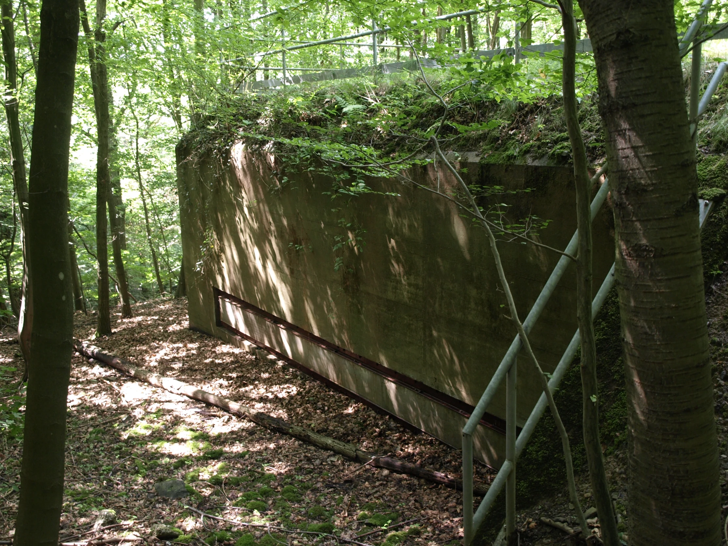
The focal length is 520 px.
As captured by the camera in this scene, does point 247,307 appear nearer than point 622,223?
No

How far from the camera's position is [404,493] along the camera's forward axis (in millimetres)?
5242

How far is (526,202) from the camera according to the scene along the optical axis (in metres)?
4.85

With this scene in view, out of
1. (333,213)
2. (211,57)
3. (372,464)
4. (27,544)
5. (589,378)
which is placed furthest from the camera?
(211,57)

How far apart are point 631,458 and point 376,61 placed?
702 cm

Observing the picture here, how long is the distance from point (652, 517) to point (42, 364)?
9.06ft

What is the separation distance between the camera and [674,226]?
1.65 m

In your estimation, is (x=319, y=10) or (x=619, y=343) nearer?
(x=619, y=343)

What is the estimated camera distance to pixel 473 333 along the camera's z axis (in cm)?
554

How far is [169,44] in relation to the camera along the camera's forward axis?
31.1ft

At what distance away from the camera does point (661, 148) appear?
164 centimetres

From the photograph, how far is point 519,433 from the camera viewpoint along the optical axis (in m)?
5.52

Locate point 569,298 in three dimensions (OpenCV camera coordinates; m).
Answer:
(1.81, 0.22, 4.58)

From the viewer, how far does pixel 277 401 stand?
7789mm

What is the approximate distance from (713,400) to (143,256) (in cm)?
2070

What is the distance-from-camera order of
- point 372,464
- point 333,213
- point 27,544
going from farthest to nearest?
point 333,213, point 372,464, point 27,544

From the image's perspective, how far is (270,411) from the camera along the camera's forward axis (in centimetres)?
748

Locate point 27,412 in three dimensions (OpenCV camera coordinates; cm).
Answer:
(-171, 71, 265)

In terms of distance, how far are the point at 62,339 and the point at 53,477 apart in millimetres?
721

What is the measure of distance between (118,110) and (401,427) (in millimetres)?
13840

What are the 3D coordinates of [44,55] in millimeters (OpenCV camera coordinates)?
(-1588, -1083, 2588)

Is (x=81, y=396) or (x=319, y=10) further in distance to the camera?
(x=81, y=396)

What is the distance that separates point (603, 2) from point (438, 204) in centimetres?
402
